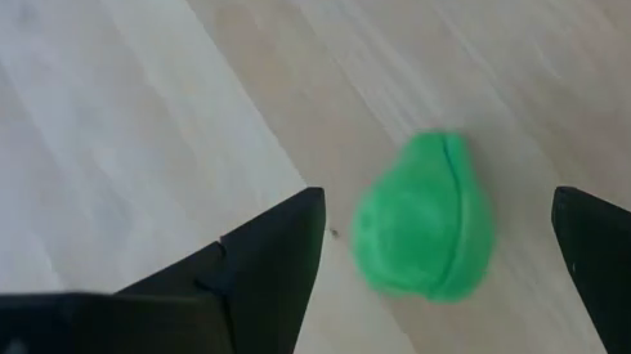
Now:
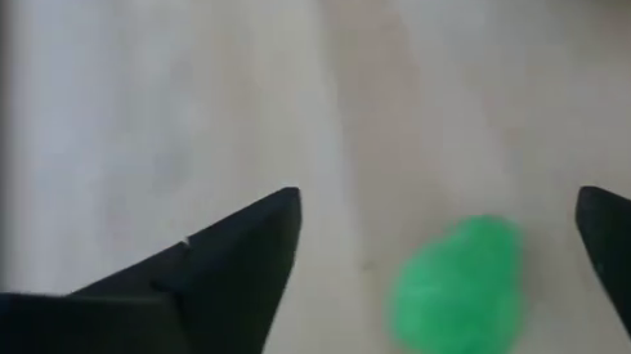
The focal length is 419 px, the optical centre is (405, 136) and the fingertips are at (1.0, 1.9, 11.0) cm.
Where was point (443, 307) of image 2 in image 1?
[404, 240]
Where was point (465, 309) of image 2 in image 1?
[427, 237]
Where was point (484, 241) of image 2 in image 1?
[432, 157]
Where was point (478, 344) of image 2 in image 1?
[449, 271]
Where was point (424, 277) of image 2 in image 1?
[377, 213]
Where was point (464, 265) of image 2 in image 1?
[417, 186]
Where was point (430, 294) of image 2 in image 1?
[387, 231]
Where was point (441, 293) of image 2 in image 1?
[398, 227]
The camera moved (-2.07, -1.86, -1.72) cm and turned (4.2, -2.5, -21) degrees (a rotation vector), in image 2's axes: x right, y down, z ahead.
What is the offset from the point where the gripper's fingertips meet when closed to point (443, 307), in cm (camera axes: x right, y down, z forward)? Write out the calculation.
Same point in image 1: (404, 240)
Lens distortion: small
Corrected for the turn = (404, 240) rotated by (-4.2, 2.5, 21) degrees = (378, 268)
Shift in x = 378 - 443 = -65 px
Pixels from centre = 378 - 405 = -27 px
Depth = (focal length * move right - pixels from centre * move ahead) / shift = (419 * (-2.07) - (-27) * (-1.72)) / (-65) = (-867.33 - 46.44) / (-65) = -913.77 / (-65) = 14.1 cm
Right of the camera = (x - centre x) * depth / focal length = (443 - 405) * 14.1 / 419 = 1.3 cm
Down from the camera = (y - centre y) * depth / focal length = (307 - 136) * 14.1 / 419 = 5.8 cm
Offset = (right, down, depth) - fingertips = (1.3, 5.8, 14.1) - (1.0, 1.9, 11.0) = (0.3, 3.9, 3.1) cm
If I closed now, would that point be between the fingertips? no
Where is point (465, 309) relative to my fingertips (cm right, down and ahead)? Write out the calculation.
Same point in image 1: (427, 237)
Lens distortion: small
Corrected for the turn = (427, 237) rotated by (-4.2, 2.5, 21) degrees = (401, 274)
Shift in x = 401 - 465 = -64 px
Pixels from centre = 401 - 405 = -4 px
Depth = (focal length * move right - pixels from centre * move ahead) / shift = (419 * (-2.07) - (-4) * (-1.72)) / (-64) = (-867.33 - 6.88) / (-64) = -874.21 / (-64) = 13.7 cm
Right of the camera = (x - centre x) * depth / focal length = (465 - 405) * 13.7 / 419 = 2.0 cm
Down from the camera = (y - centre y) * depth / focal length = (309 - 136) * 13.7 / 419 = 5.7 cm
Offset = (right, down, depth) - fingertips = (2.0, 5.7, 13.7) - (1.0, 1.9, 11.0) = (1.0, 3.8, 2.7) cm
If I closed now, would that point be between the fingertips? no
